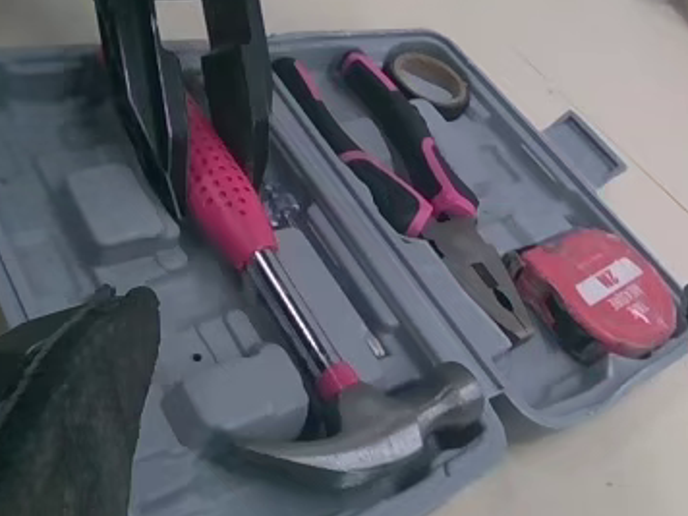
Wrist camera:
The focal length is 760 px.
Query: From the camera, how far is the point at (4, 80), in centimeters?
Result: 25.2 cm
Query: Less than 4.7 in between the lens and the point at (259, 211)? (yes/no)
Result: No
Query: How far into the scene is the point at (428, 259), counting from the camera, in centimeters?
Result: 27.0 cm
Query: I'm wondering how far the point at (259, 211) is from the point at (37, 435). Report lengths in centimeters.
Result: 18.1 cm
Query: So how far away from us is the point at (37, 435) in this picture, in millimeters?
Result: 64 mm
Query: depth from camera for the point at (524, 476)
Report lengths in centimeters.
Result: 24.3 cm
